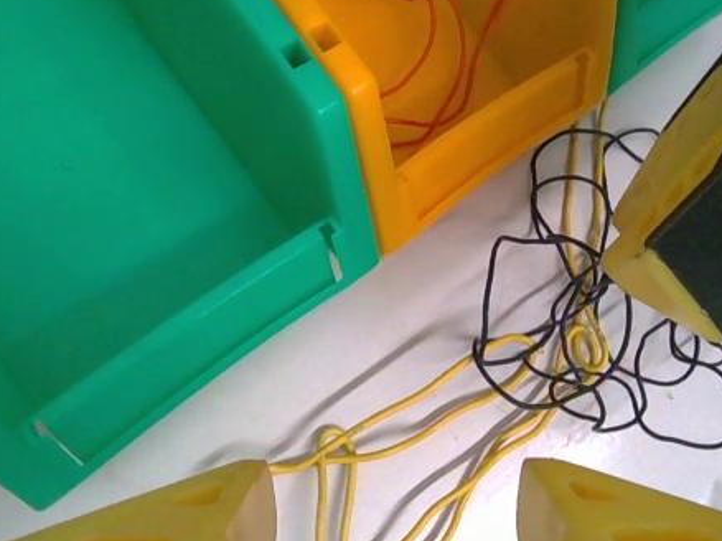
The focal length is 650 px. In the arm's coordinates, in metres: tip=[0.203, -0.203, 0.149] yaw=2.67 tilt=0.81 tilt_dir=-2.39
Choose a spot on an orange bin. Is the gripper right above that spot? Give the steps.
Orange bin: at (546, 99)
Spot straight below the gripper: (262, 470)
Offset right in the image ≈ 0.091 m
Offset up in the image ≈ 0.127 m
Image right, in the arm's axes = (cos(yaw), sin(yaw)) = (cos(2.67), sin(2.67)) = (-0.891, 0.454)
Image up, in the arm's axes = (-sin(yaw), cos(yaw)) = (-0.454, -0.891)
Move = offset right × image right + offset up × image up = 0.091 × (-0.891, 0.454) + 0.127 × (-0.454, -0.891) = (-0.139, -0.072) m
New position = tip + move = (0.203, -0.203) + (-0.139, -0.072) = (0.064, -0.275) m
Length of the move = √((-0.139)² + (-0.072)²) = 0.157 m
Lined up (within 0.02 m)? 0.157 ≥ 0.02, so no
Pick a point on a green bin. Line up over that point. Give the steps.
Green bin: at (111, 182)
Spot straight below the gripper: (262, 470)
Offset right in the image ≈ -0.056 m
Offset up in the image ≈ 0.094 m
Image right, in the arm's axes = (cos(yaw), sin(yaw)) = (cos(2.67), sin(2.67)) = (-0.891, 0.454)
Image up, in the arm's axes = (-sin(yaw), cos(yaw)) = (-0.454, -0.891)
Move = offset right × image right + offset up × image up = -0.056 × (-0.891, 0.454) + 0.094 × (-0.454, -0.891) = (0.007, -0.109) m
New position = tip + move = (0.203, -0.203) + (0.007, -0.109) = (0.210, -0.312) m
Length of the move = √(0.007² + (-0.109)²) = 0.109 m
Lined up before the move (within 0.02 m)? 0.109 ≥ 0.02, so no
